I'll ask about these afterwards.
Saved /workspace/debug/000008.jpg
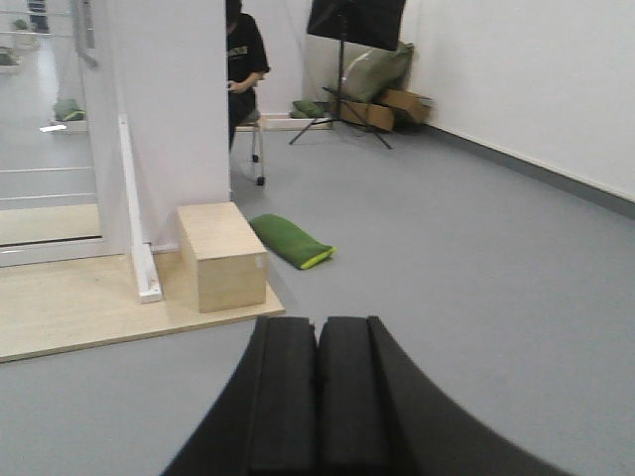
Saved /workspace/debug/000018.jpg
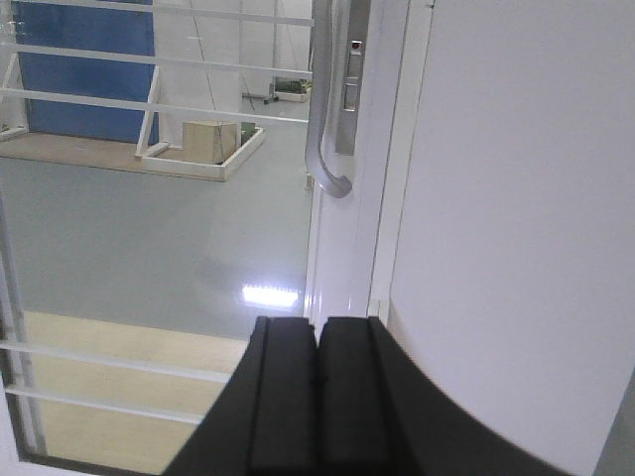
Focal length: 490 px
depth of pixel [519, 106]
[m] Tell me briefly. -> 0.66m, roughly.
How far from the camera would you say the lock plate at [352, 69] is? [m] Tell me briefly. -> Around 0.66m.
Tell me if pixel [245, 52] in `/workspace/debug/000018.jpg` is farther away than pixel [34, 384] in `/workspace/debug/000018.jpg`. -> no
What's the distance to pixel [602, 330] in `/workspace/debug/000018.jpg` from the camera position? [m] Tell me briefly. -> About 0.76m from the camera.
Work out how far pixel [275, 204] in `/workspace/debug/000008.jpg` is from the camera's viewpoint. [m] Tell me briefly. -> About 2.78m.
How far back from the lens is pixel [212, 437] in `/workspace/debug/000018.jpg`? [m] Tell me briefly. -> Somewhere near 0.08m.
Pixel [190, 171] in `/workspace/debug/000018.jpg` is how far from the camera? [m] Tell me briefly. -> Roughly 0.75m.
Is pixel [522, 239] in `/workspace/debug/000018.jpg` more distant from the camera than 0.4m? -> yes
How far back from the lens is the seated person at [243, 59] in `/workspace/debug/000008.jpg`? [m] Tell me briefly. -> 2.97m or so.
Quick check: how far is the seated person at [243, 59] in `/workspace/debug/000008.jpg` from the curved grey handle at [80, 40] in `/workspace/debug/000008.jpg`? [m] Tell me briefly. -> Close to 1.38m.
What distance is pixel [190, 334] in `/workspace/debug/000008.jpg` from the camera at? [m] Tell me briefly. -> 1.62m or so.
